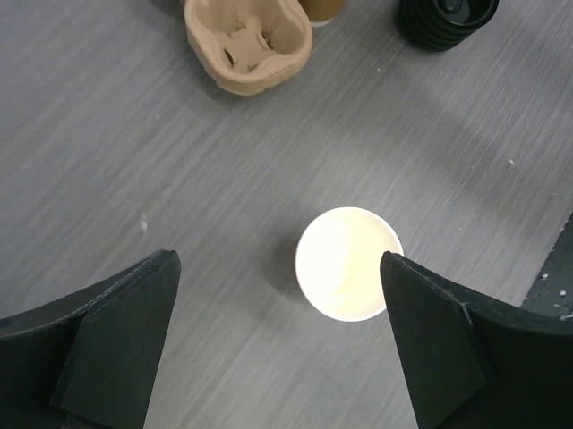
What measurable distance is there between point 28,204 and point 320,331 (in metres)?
0.304

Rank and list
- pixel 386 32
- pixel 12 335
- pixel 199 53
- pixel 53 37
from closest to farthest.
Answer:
pixel 12 335, pixel 199 53, pixel 53 37, pixel 386 32

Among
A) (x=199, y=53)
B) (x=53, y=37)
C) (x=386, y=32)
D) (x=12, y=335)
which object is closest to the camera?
(x=12, y=335)

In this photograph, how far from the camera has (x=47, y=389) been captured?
6.8 centimetres

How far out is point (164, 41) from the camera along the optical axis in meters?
0.368

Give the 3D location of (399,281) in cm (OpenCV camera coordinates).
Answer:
(4.1, 2.4, 12.9)

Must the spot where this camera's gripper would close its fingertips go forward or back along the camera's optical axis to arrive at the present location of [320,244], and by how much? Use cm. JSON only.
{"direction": "forward", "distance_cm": 20.8}

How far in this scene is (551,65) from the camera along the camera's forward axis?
44.9 cm

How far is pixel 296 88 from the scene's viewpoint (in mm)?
385

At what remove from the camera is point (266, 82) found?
1.052ft

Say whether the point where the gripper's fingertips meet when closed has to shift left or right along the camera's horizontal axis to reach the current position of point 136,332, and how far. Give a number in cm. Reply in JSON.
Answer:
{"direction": "left", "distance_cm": 4.3}

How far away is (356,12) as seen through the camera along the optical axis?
0.412 metres

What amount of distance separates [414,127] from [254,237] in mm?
222

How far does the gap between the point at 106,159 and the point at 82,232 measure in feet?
0.243

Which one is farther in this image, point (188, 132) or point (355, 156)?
point (355, 156)

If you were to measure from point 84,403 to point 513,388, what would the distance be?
9.1 centimetres

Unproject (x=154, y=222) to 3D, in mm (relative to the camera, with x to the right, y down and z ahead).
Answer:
(-129, 6, 340)

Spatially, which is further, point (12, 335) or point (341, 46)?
point (341, 46)

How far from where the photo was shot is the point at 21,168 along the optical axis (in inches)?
12.87

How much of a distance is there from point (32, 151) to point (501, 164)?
50.5cm

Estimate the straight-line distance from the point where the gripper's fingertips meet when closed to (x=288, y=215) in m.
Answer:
0.215

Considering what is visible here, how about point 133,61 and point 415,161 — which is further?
point 415,161

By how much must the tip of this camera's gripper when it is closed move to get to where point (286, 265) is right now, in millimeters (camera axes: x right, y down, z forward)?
(2, 32, 206)

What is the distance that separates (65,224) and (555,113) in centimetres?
57.5

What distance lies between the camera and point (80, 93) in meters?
0.346

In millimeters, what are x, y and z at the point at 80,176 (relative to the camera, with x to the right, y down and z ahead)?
(-199, -38, 334)

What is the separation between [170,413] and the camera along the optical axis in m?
0.318
